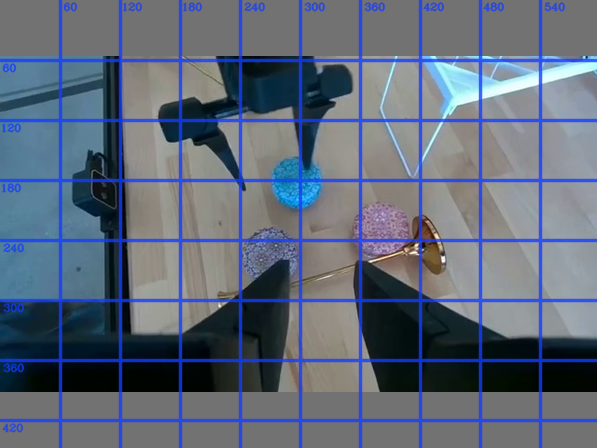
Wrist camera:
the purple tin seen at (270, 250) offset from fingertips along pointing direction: 21 cm
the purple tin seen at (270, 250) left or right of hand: Left
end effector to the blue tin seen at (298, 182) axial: 27 cm
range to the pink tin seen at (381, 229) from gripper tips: 24 cm
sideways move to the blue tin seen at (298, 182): Left by 1 cm
